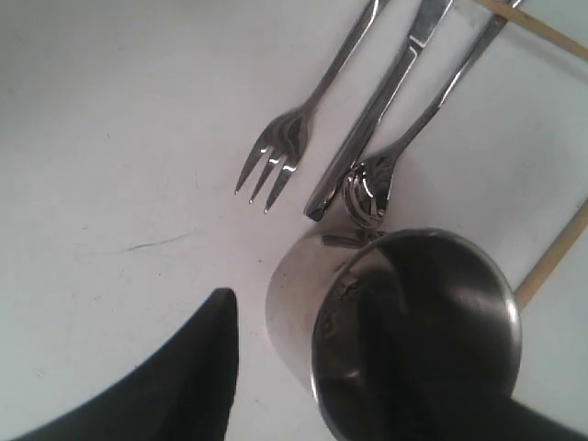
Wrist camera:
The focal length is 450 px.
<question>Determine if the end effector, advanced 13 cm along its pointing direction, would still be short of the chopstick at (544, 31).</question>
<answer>Yep.</answer>
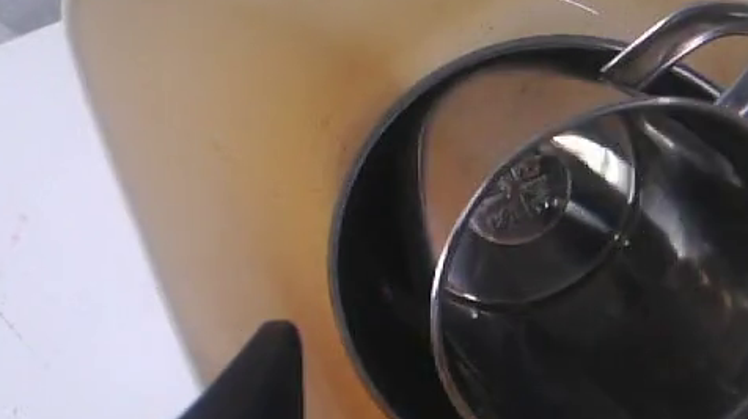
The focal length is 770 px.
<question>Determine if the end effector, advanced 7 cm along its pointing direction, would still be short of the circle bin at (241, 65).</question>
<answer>Yep.</answer>
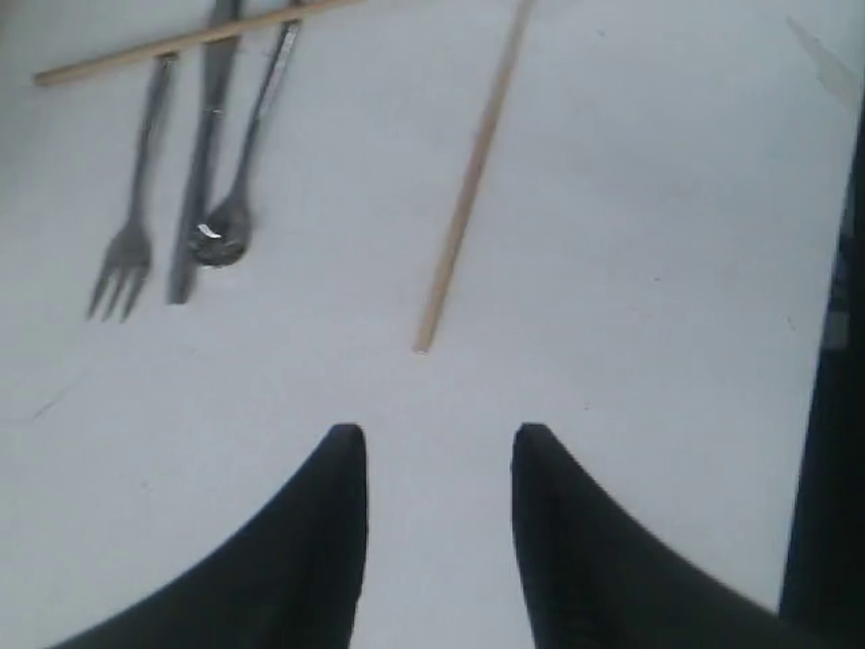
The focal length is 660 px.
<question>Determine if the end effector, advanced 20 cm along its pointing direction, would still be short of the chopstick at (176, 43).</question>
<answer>Yep.</answer>
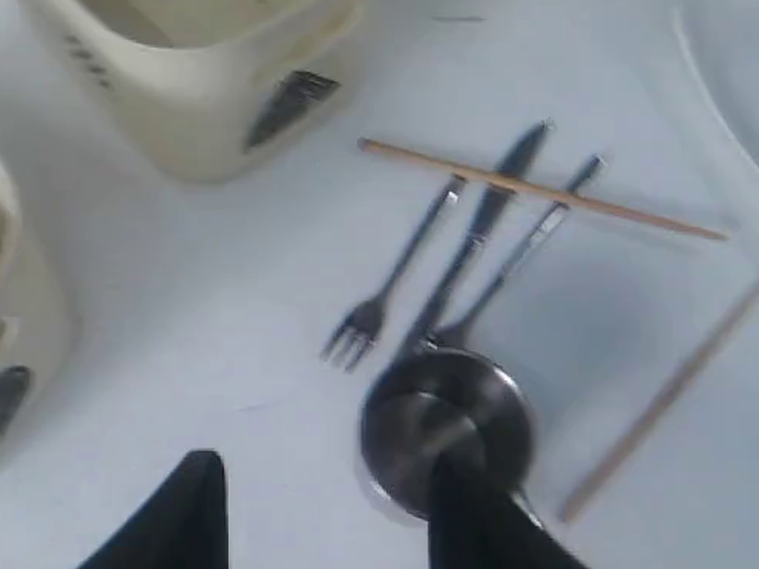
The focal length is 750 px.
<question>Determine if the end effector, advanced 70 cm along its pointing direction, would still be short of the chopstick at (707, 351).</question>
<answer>Nope.</answer>
